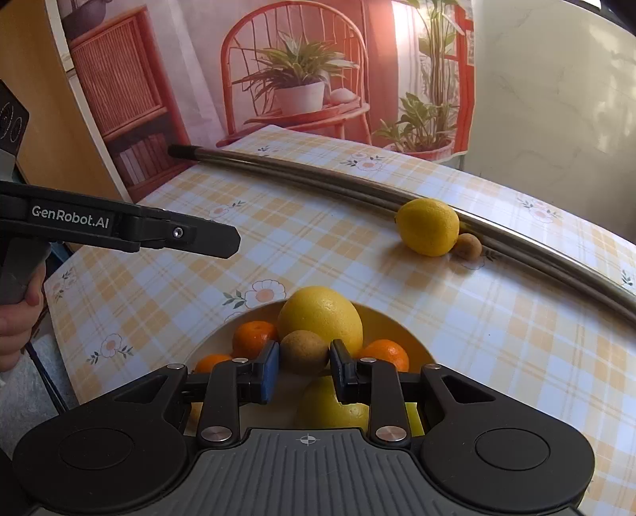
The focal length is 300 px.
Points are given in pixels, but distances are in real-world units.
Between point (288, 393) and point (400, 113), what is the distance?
3.073ft

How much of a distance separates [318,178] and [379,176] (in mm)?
93

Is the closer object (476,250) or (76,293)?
(476,250)

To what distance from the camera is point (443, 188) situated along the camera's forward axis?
0.358m

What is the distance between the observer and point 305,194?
1.260ft

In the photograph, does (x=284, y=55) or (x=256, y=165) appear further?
(x=284, y=55)

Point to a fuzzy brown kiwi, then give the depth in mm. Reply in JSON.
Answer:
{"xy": [304, 351], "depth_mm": 133}

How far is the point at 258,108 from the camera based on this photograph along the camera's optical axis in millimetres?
675

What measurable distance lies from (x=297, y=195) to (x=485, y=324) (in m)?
0.279

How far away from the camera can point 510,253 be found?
0.248 metres

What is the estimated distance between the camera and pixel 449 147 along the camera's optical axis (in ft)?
3.164

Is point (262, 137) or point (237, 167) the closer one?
point (237, 167)

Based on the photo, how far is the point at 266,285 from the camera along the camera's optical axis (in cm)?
28.5

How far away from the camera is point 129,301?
0.299 meters

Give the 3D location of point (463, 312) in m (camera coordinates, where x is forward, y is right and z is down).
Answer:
(0.230, 0.137, 0.030)

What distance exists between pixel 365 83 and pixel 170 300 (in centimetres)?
79.2

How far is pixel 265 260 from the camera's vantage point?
309 millimetres

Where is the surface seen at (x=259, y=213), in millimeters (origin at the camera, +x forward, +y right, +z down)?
(369, -58, -82)
